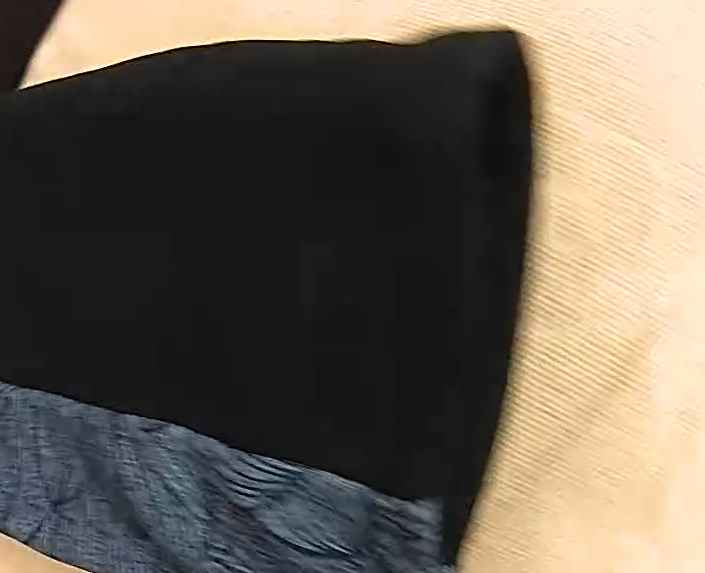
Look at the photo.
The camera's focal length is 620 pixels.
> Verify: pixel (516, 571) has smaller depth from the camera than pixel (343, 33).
yep
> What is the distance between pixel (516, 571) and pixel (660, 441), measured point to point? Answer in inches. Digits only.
2.2
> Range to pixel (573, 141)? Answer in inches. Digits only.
6.2
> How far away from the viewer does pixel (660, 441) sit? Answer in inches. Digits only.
5.9
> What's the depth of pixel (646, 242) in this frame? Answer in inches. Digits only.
6.0
